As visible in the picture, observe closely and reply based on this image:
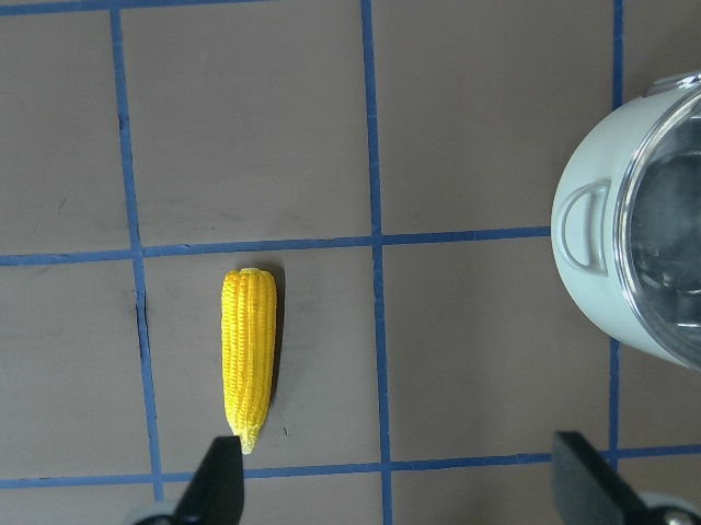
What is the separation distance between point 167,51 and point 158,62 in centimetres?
1.4

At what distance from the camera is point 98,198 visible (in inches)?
19.78

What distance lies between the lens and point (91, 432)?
52.7cm

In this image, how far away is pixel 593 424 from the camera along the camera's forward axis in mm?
531

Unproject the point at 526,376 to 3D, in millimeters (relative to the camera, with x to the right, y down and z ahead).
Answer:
(177, 119, 525)

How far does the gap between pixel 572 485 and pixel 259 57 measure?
18.30 inches

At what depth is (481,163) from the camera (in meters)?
0.50

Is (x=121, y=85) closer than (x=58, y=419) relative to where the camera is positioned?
Yes

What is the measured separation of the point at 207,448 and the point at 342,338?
18.5 centimetres

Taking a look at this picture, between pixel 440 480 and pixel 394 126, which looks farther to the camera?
pixel 440 480

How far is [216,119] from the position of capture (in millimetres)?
495

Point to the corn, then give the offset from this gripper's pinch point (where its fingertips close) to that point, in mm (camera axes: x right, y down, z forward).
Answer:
(249,357), offset (-112, 32, 318)

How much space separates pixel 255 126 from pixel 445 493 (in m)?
0.43

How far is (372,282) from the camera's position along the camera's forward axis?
0.51m

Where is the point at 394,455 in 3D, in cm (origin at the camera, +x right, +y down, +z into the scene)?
(4.2, 20.4, 53.3)

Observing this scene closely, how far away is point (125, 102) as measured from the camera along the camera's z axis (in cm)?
49.3

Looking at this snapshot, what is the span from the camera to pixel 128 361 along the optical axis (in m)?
0.52
